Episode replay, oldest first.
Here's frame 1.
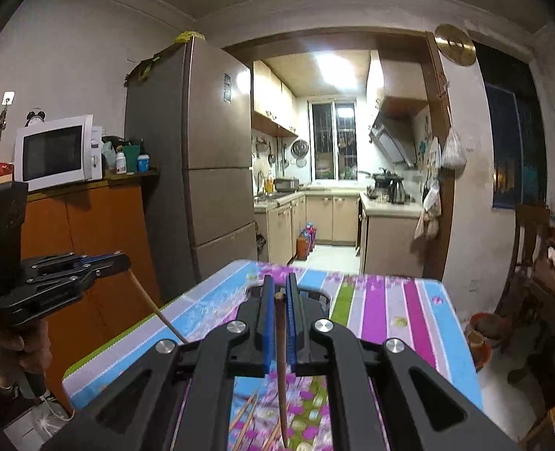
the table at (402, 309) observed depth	51.2 cm.
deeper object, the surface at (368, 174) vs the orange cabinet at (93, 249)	The surface at (368, 174).
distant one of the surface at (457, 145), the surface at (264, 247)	The surface at (264, 247).
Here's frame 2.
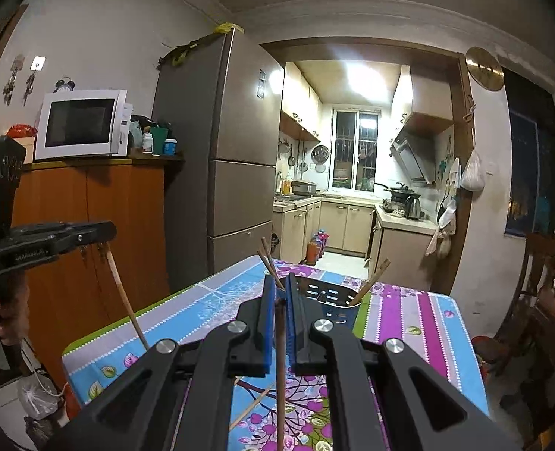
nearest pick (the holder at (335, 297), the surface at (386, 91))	The holder at (335, 297).
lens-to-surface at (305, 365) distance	6.5 cm.
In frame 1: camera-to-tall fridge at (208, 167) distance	104.4 cm.
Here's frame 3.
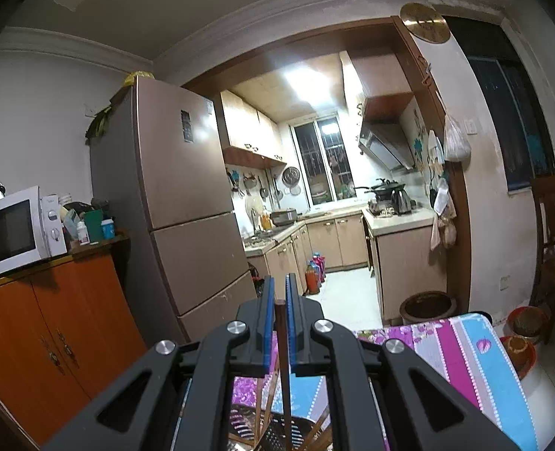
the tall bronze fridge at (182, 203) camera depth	91.9 cm.
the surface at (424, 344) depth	37.9 cm.
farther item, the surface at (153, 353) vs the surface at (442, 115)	The surface at (442, 115).
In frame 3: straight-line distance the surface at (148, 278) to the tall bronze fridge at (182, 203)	35.4 cm.
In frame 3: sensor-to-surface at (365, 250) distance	281.4 cm.
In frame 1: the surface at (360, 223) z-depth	286.8 cm.
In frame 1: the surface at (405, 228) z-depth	155.2 cm.
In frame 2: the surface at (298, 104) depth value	231.6 cm.
